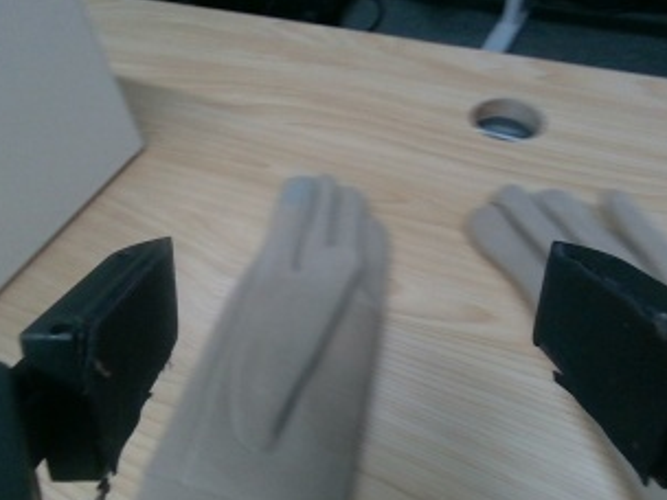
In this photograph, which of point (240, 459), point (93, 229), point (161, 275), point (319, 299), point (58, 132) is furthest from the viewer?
point (93, 229)

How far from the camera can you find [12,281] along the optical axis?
10.85 inches

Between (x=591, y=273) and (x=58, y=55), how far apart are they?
0.29 meters

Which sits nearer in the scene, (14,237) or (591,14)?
(14,237)

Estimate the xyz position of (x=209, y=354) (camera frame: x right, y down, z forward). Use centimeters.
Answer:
(-6.4, 5.4, 24.3)

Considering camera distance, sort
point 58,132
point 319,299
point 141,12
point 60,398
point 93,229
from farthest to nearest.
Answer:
point 141,12 → point 93,229 → point 58,132 → point 319,299 → point 60,398

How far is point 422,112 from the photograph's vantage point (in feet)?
1.17

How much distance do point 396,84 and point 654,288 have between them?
335mm

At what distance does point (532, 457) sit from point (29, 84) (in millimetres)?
309

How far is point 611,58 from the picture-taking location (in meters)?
1.45

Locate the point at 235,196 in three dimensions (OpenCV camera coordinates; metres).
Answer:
(-0.065, -0.036, 0.312)

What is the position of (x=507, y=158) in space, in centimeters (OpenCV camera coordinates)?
(11.5, -6.1, 32.2)

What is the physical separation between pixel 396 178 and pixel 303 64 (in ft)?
0.52

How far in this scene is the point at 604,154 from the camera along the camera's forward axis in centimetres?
32.0

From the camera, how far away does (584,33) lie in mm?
1530

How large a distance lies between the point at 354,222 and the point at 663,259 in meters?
0.16

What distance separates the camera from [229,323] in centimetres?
25.4

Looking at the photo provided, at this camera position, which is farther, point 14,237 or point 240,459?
point 14,237

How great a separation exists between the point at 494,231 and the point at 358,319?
96 mm

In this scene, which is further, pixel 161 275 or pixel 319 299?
pixel 319 299

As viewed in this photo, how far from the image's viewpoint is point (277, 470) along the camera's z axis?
0.21 metres

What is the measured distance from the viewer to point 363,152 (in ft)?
1.09

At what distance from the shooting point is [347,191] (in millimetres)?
306
